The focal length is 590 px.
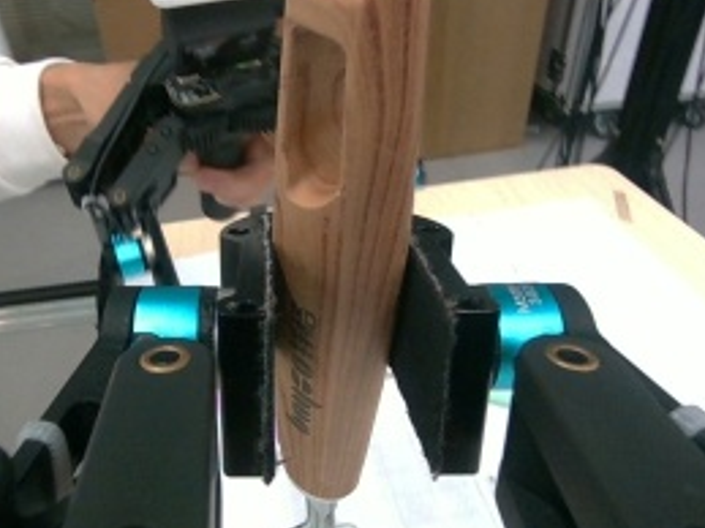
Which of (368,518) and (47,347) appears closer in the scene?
(368,518)

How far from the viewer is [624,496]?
0.06 metres

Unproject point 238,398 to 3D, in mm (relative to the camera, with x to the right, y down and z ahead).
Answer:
(-16, 19, 83)

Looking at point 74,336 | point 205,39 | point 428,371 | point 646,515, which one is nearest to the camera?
point 646,515

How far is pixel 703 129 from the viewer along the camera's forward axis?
2.28 metres

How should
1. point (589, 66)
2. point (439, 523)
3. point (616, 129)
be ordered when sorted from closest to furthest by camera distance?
point (439, 523)
point (589, 66)
point (616, 129)

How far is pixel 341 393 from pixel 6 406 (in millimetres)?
1357

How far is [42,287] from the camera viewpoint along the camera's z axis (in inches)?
58.64

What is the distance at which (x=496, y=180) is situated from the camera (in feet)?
2.44

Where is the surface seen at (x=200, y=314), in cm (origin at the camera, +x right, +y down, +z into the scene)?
(-2.2, 0.7, 8.2)

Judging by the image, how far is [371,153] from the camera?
3.11 inches

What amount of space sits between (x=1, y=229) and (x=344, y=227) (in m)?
1.99

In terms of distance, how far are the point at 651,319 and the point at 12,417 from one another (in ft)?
3.95

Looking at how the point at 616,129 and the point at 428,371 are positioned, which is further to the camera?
the point at 616,129

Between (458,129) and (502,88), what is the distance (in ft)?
0.61

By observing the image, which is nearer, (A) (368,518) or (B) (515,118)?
(A) (368,518)

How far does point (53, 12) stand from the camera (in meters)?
2.21

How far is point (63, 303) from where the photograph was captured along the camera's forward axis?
1457 mm

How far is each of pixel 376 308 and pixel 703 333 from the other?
508 millimetres

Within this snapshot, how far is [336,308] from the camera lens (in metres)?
0.09

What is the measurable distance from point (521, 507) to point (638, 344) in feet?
1.56

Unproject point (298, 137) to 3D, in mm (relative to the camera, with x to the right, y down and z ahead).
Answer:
(-8, -19, 88)

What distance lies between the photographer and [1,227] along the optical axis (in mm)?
1744
